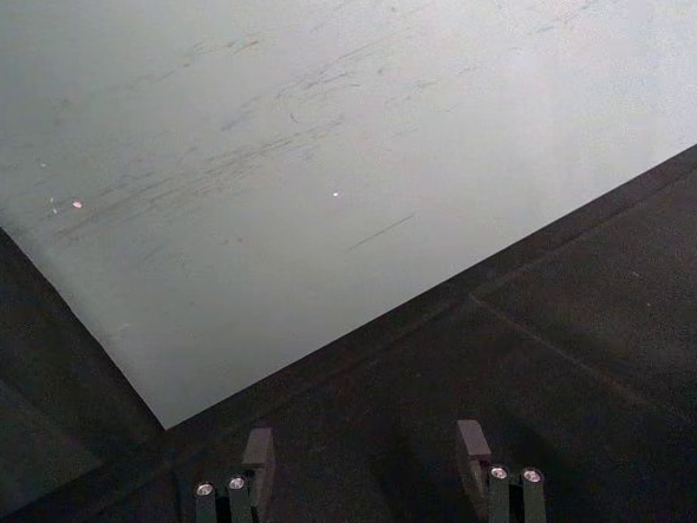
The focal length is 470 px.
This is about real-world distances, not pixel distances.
The distance from point 385,229 to point 653,52 is 59.8 cm.
In camera coordinates, point 653,52 has a depth of 83.6 cm.
The z-distance from the camera to point 553,455 is 28.0 cm.
The offset in depth of point 644,82 relative to point 346,510 is 56.6 cm.
The distance between the camera and point 418,286 comes out to 81.9 cm.
The camera is separated from point 118,332 by 67.0 cm.
